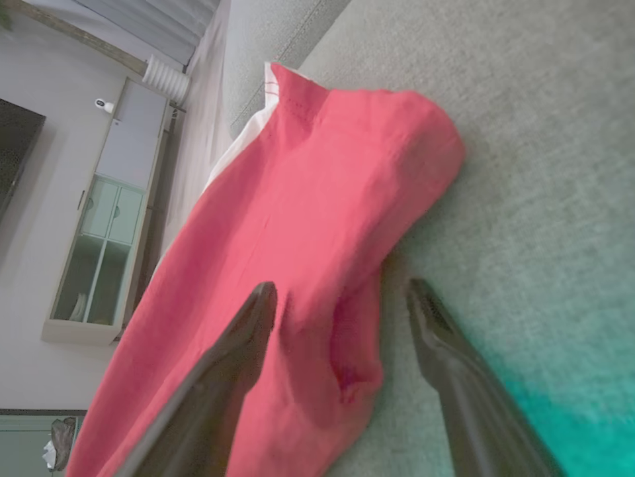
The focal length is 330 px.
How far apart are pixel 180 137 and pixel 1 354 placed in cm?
192.2

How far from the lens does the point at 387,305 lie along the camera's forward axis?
0.107 m

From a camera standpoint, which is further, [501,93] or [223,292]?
[223,292]

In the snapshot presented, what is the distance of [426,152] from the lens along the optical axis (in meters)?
0.092

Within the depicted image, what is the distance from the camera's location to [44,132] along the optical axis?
8.074 ft

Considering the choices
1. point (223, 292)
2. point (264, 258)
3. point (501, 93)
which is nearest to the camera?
point (501, 93)

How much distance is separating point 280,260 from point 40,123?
310.0 cm

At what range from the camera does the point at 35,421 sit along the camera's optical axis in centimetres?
177.9

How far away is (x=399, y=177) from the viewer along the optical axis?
0.091 m

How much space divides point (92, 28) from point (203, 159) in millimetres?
2259

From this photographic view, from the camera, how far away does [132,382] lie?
0.190 meters

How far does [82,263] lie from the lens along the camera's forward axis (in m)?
1.953

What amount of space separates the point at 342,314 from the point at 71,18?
161.57 inches

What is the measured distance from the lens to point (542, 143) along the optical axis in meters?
0.081

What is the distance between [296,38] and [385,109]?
1.204ft

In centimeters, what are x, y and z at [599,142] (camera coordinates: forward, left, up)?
(7.1, -6.4, 2.2)

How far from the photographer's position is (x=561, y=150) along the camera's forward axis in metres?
0.077

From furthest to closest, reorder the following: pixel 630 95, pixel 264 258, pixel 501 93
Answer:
pixel 264 258, pixel 501 93, pixel 630 95

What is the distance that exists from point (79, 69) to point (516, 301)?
12.271 ft

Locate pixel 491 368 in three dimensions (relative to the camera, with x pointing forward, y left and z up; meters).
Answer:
(0.068, -0.039, -0.029)

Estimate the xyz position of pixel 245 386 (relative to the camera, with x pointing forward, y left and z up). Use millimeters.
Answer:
(78, 18, -36)

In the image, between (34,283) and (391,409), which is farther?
(34,283)
